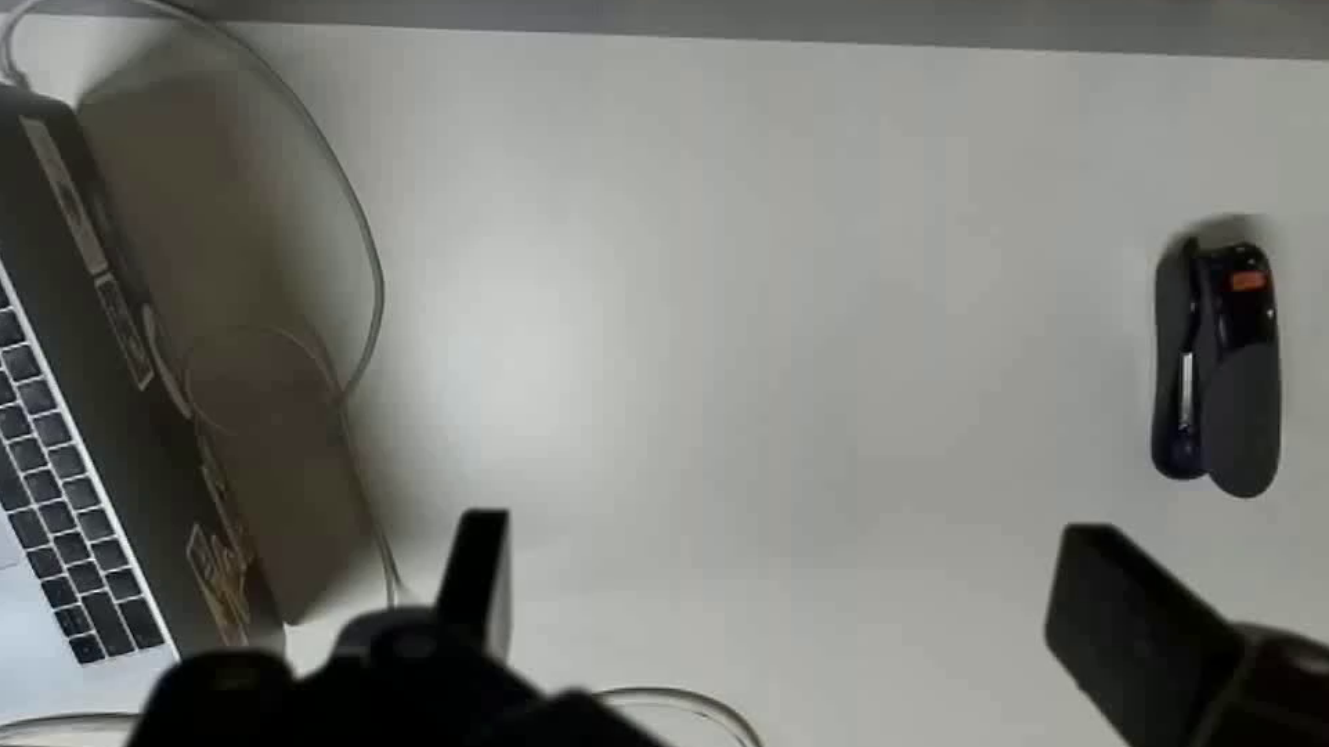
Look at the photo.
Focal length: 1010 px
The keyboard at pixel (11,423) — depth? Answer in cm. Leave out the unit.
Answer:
54.4
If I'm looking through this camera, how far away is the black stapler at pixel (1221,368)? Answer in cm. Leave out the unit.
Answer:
49.9
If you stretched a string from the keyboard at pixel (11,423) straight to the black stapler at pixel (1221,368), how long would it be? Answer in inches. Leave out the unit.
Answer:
24.5
